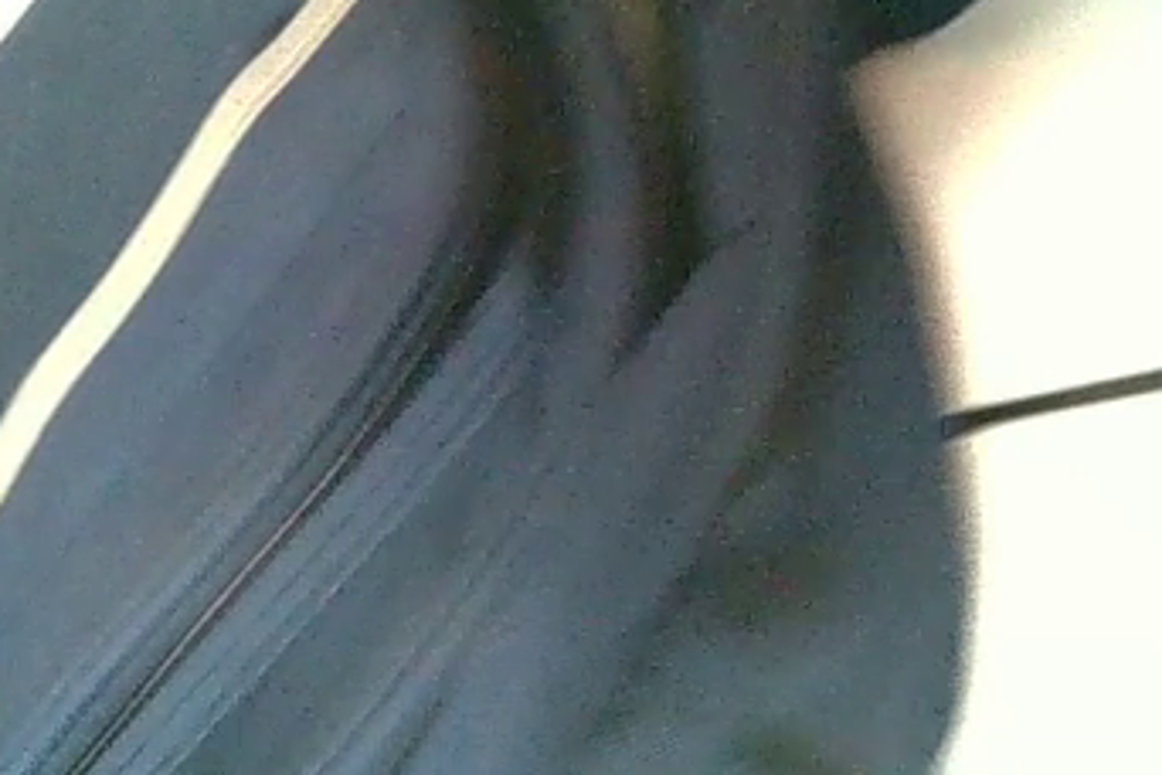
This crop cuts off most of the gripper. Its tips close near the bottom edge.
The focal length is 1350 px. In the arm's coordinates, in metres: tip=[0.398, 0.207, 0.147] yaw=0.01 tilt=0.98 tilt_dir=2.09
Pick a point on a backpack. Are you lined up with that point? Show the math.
Backpack: pixel (259, 304)
Where the gripper would land if lowered straight down: (1096, 738)
Offset right in the picture: about -0.092 m
Offset up in the picture: about 0.065 m
Picture right, in the arm's axes = (cos(yaw), sin(yaw)) = (cos(0.01), sin(0.01)) = (1.000, 0.010)
Picture up, in the arm's axes = (-sin(yaw), cos(yaw)) = (-0.010, 1.000)
Move = offset right * picture right + offset up * picture up = -0.092 * (1.000, 0.010) + 0.065 * (-0.010, 1.000) = (-0.093, 0.064) m
Goal = tip + move = (0.398, 0.207) + (-0.093, 0.064) = (0.305, 0.271) m
Distance to move = sqrt((-0.093)^2 + 0.064^2) = 0.113 m
Lined up (within 0.02 m)? 0.113 >= 0.02, so no
